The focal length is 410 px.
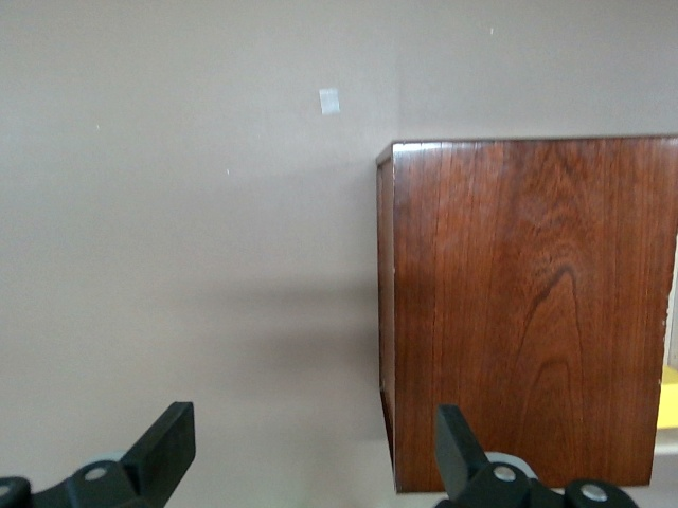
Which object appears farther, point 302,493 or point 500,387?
point 302,493

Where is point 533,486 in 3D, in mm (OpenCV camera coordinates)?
(48, 57, 102)

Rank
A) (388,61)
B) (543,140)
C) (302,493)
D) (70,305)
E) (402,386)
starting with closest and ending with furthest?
(543,140) → (402,386) → (388,61) → (70,305) → (302,493)

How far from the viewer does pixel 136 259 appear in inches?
22.73

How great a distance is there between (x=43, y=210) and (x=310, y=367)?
435 millimetres

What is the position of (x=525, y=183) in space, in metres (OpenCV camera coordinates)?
(0.160, -0.065, 0.355)

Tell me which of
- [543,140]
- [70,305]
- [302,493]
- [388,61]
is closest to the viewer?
[543,140]

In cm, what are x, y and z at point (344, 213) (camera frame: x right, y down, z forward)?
(0.3, -6.3, 56.7)

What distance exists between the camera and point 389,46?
531 millimetres

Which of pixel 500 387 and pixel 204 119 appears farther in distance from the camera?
pixel 204 119

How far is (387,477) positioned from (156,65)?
68.1cm

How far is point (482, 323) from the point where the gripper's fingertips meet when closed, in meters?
0.254

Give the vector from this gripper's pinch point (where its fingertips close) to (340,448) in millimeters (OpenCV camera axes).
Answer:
(8, 229, 462)

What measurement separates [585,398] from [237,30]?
58.2 centimetres

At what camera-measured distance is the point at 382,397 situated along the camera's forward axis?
1.869 ft

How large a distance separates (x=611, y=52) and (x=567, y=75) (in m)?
0.062

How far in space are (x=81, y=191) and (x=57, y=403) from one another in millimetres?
324

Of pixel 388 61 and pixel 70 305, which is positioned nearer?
pixel 388 61

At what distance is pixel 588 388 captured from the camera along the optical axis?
0.388m

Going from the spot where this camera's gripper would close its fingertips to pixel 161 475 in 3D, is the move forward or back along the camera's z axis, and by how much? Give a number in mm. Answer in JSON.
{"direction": "back", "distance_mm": 39}

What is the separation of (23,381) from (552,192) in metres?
0.746

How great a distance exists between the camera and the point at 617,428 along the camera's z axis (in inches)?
15.57

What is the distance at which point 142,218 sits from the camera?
568 mm

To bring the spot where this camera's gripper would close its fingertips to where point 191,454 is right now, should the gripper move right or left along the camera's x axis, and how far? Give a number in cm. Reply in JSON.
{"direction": "left", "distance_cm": 4.4}

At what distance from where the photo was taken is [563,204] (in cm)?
35.9

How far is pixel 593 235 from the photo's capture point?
0.363 m

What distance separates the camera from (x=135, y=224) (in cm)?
56.9
